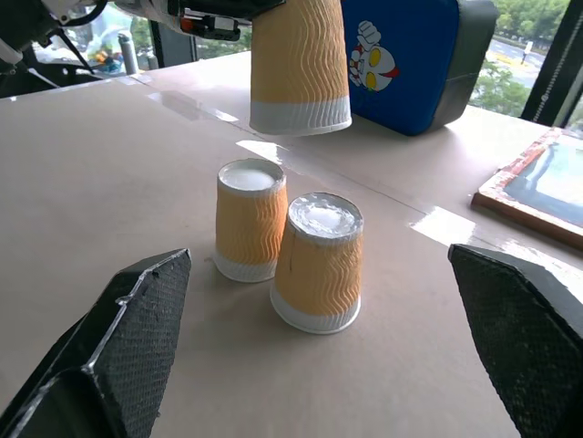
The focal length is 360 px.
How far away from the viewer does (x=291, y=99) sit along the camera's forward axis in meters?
0.23

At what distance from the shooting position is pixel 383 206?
1.280ft

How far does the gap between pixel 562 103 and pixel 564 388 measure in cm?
89.9

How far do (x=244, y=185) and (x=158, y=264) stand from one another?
0.20m

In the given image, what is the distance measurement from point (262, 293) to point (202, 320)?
0.169ft

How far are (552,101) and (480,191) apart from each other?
1.762 feet

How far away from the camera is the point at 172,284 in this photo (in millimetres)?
85

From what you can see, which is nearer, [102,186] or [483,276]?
[483,276]

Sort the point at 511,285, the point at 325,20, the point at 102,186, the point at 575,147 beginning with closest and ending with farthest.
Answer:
the point at 511,285 → the point at 325,20 → the point at 102,186 → the point at 575,147

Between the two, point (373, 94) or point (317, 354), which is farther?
point (373, 94)

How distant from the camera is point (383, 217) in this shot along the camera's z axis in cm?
37.5

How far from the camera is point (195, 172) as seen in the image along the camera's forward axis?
0.44 m

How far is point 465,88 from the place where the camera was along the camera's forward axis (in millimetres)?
518

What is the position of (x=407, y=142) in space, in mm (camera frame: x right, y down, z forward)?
(175, -110, 518)

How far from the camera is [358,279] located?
26.4 centimetres

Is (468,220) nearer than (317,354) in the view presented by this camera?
No

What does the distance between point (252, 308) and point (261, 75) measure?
0.560 feet

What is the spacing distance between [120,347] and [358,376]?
208 millimetres

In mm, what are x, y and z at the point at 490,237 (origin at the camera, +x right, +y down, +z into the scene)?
(201, 18, 352)

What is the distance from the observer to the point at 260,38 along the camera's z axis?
0.752 feet

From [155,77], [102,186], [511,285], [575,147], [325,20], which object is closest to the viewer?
[511,285]

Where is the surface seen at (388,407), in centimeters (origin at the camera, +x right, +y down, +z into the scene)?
(6.3, 11.6, 22.1)

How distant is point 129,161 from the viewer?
45.8cm
